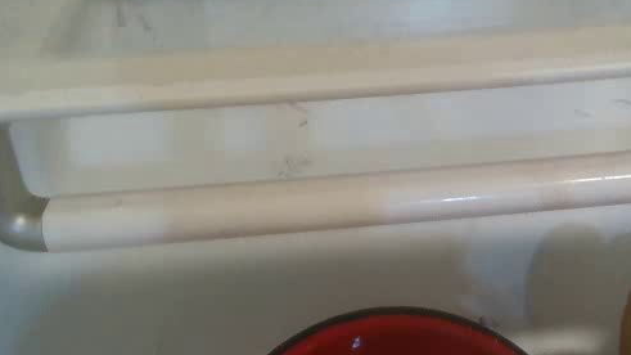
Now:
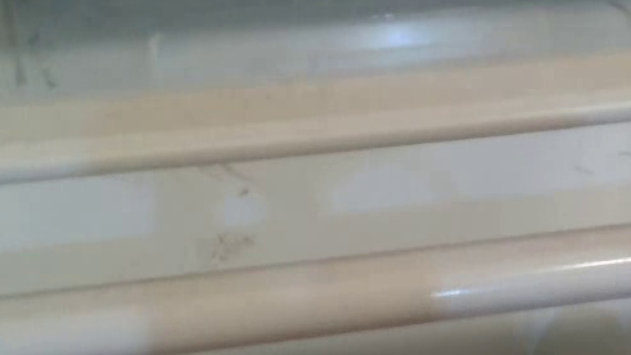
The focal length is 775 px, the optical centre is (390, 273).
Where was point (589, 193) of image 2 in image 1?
[585, 132]
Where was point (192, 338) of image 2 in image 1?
[290, 221]
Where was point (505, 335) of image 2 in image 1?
[510, 243]
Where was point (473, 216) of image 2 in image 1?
[489, 148]
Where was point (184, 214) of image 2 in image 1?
[256, 139]
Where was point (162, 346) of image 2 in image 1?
[270, 226]
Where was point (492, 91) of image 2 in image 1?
[504, 55]
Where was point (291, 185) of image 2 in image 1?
[341, 118]
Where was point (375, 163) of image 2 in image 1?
[411, 102]
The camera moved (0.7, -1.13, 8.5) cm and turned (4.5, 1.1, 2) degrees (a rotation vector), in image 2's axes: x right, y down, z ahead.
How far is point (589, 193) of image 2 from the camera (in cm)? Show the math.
In image 1: (585, 132)
Lens distortion: small
Without the rotation = (585, 132) rotated by (-4.5, -1.1, -2) degrees = (563, 188)
Shift in x = 563 - 589 = -26 px
Pixels from centre = 563 - 390 = 173 px
Depth = (focal length * move right - pixels from centre * move ahead) / shift = (775 * 0.7 - 173 * 8.5) / (-26) = (542.5 - 1470.5) / (-26) = -928 / (-26) = 35.7 cm
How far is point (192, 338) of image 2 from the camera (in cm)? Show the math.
In image 1: (290, 221)
Lens distortion: small
Without the rotation = (290, 221) rotated by (-4.5, -1.1, -2) degrees = (274, 286)
Shift in x = 274 - 192 = 82 px
Pixels from centre = 274 - 390 = -116 px
Depth = (focal length * move right - pixels from centre * move ahead) / shift = (775 * 0.7 - (-116) * 8.5) / 82 = (542.5 - (-986)) / 82 = 1528.5 / 82 = 18.6 cm
